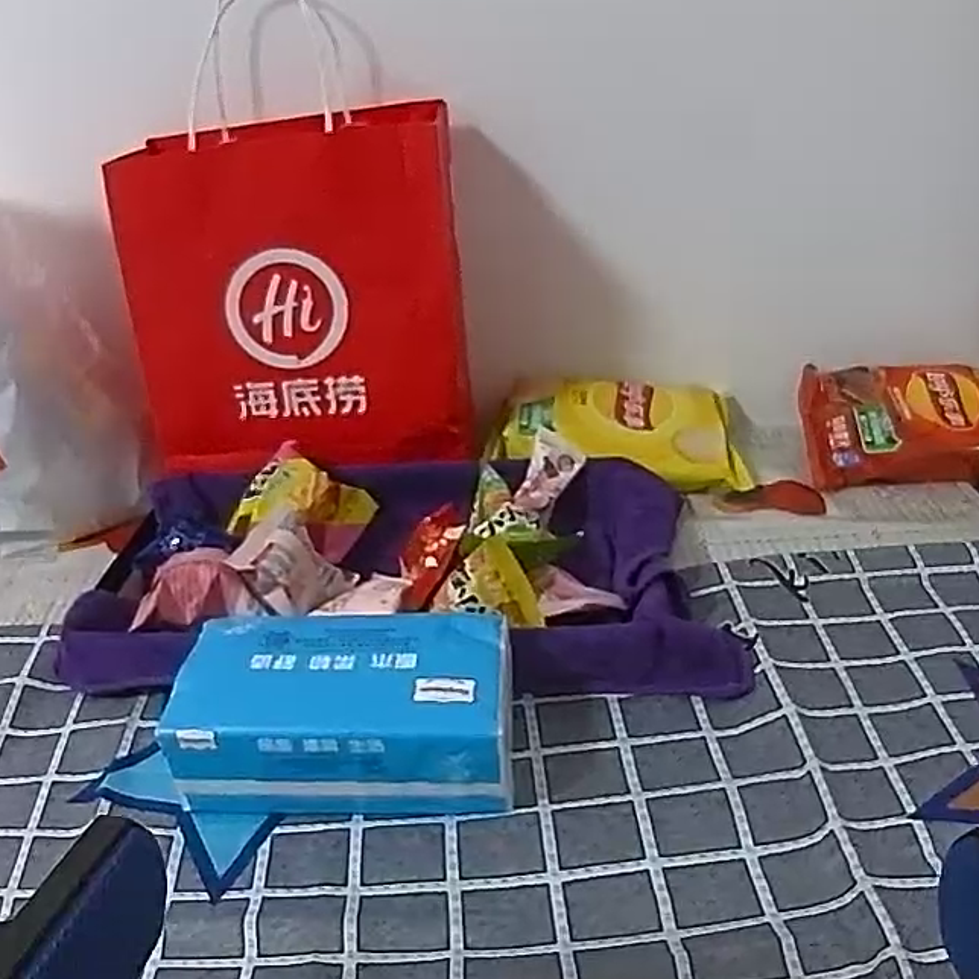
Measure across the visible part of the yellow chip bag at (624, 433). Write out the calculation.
True size ≈ 16.7 cm
Opposite edges: (500, 424), (732, 441)
Size in pixels = √((732 − 500)² + (441 − 424)²) = 233 px
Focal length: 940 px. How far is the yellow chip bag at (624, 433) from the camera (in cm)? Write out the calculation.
Distance from the camera = focal length × true size ÷ size in pixels = 940 × 16.7 ÷ 233 = 67.4 cm
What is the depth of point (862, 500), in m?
0.651
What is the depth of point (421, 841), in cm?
39.5
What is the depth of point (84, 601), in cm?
49.6
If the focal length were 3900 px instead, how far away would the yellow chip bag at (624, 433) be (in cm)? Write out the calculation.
Distance from the camera = focal length × true size ÷ size in pixels = 3900 × 16.7 ÷ 233 = 279.5 cm
